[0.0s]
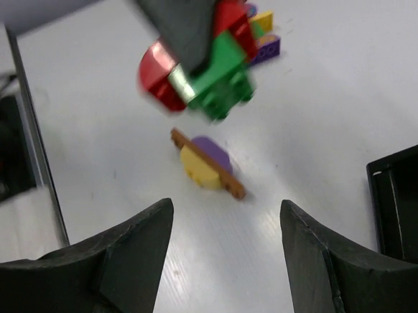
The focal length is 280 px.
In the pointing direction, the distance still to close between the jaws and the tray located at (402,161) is 0.12 m.
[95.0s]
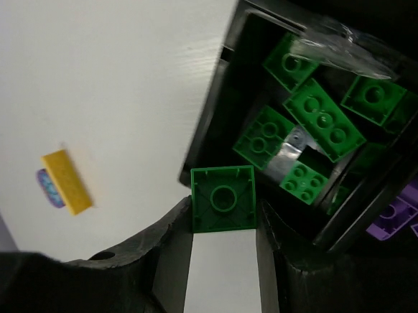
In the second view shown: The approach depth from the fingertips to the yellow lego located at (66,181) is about 0.16 m.
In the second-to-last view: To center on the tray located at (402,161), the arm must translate right.
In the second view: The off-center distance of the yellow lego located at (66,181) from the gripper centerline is 0.24 m to the left.
